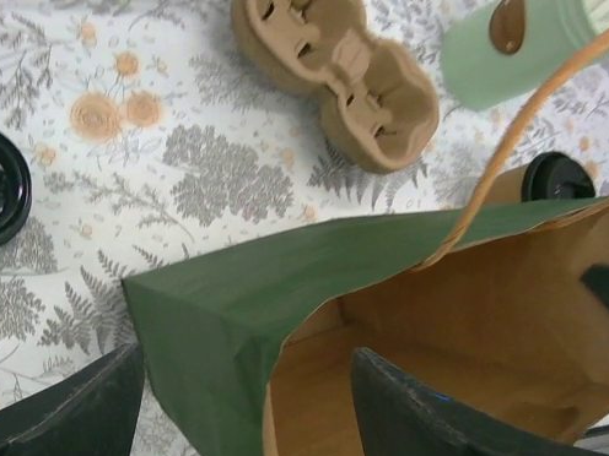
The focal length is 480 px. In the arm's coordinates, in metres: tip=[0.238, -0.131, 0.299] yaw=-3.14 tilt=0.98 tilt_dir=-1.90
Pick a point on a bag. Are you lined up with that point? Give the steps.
Bag: at (470, 297)
Where the gripper would land if lowered vertically: (102, 328)
Error right in the image ≈ 0.210 m
Error up in the image ≈ 0.025 m
Image right, in the arm's axes = (cos(yaw), sin(yaw)) = (cos(-3.14), sin(-3.14)) = (-1.000, -0.002)
Image up, in the arm's axes = (-sin(yaw), cos(yaw)) = (0.002, -1.000)
Move = error right × image right + error up × image up = 0.210 × (-1.000, -0.002) + 0.025 × (0.002, -1.000) = (-0.210, -0.025) m
New position = tip + move = (0.238, -0.131) + (-0.210, -0.025) = (0.028, -0.156) m
Length of the move = √((-0.210)² + (-0.025)²) = 0.211 m
Lined up (within 0.02 m)? 0.211 ≥ 0.02, so no
